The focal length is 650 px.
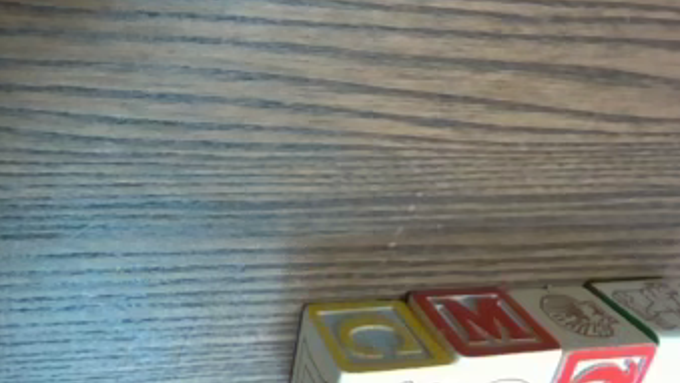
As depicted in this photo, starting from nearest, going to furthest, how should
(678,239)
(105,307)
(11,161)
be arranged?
(11,161)
(105,307)
(678,239)

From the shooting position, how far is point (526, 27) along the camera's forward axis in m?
0.162

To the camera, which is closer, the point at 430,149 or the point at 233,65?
the point at 233,65

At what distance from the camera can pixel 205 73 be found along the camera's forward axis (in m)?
0.138

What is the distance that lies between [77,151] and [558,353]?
0.416 feet

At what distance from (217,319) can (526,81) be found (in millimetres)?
97

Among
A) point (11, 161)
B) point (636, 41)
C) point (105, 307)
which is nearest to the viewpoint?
point (11, 161)

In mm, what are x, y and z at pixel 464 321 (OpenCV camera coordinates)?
(32, 34, 175)

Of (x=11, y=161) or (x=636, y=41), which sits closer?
(x=11, y=161)

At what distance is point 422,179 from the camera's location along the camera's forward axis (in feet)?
0.558

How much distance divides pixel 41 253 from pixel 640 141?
159 millimetres

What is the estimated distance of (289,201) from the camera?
0.159 meters

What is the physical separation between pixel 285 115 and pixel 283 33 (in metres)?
0.018

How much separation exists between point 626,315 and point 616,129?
52mm

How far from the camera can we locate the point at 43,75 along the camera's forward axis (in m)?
0.125

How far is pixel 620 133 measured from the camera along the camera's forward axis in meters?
0.187

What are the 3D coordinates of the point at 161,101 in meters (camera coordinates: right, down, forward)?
(-0.038, -0.019, 0.137)

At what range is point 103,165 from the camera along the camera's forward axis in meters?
0.137

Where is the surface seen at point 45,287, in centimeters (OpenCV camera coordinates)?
(-6.9, 2.2, 14.4)

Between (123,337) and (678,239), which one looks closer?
(123,337)

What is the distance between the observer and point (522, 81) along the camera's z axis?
6.64 inches

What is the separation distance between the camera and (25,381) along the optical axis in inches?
5.98

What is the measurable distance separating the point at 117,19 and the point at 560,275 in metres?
0.146
